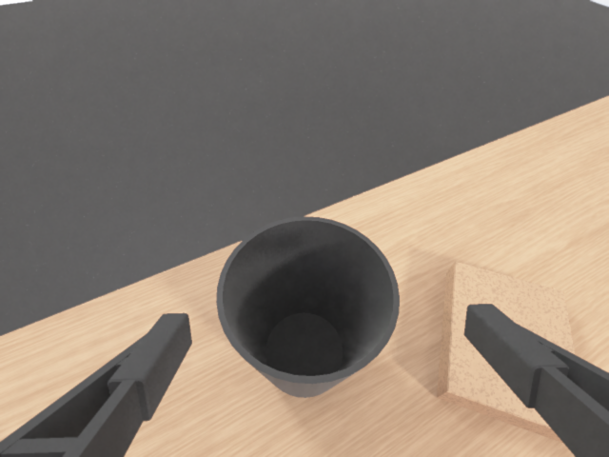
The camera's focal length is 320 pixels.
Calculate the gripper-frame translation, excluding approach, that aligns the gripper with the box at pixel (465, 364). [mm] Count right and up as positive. (103, -78)
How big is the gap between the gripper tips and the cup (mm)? 127
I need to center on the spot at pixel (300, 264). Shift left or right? left
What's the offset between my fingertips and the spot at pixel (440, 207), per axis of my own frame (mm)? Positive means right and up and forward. (137, 4, 221)
